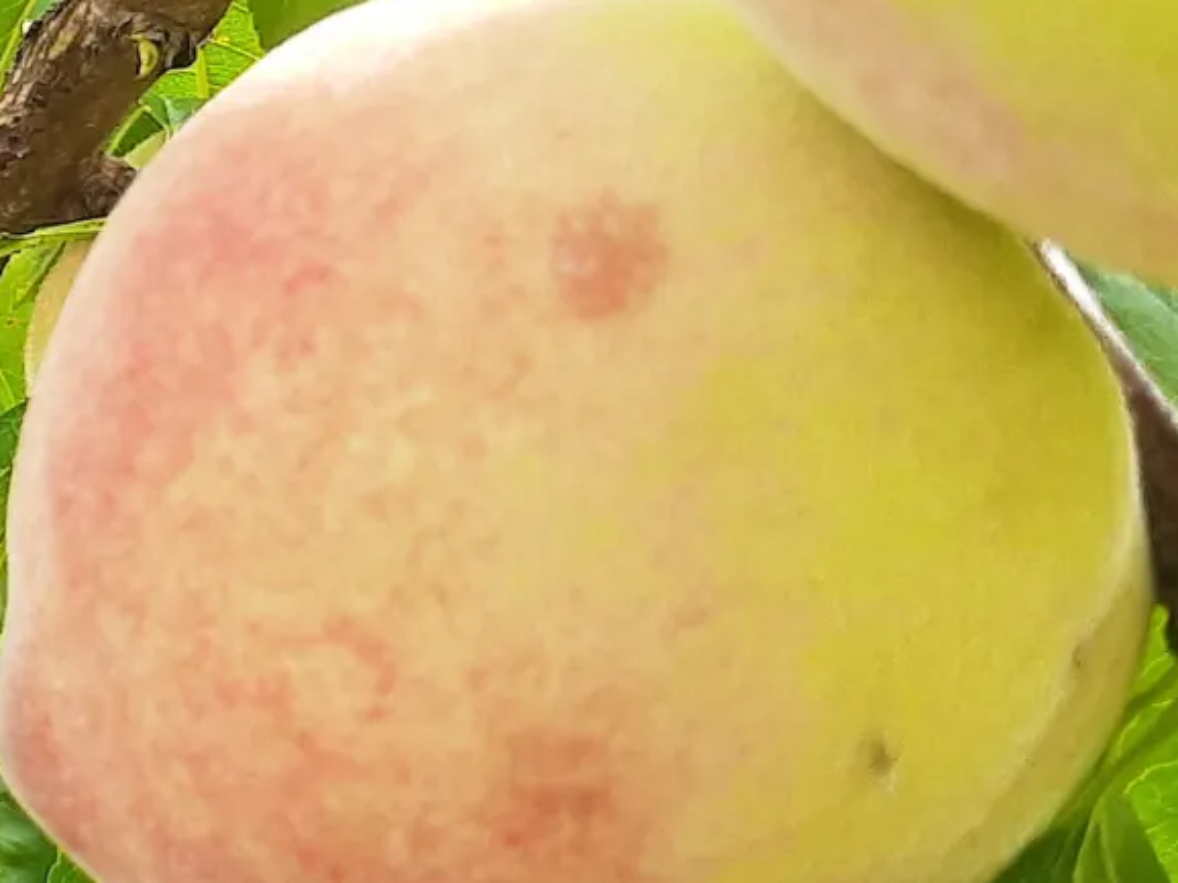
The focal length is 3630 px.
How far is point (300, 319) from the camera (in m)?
0.215
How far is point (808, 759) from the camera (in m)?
0.208
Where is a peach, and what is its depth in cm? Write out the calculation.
Location: (555, 535)
Opposite edges: (11, 502), (1142, 569)
Span in pixels = √((1142 − 11)² + (569 − 502)²) = 1133 px
Actual span ≈ 6.6 cm
Distance from the camera = focal length × actual span / span in pixels = 3630 × 6.6 / 1133 = 21.1 cm
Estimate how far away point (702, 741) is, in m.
0.207
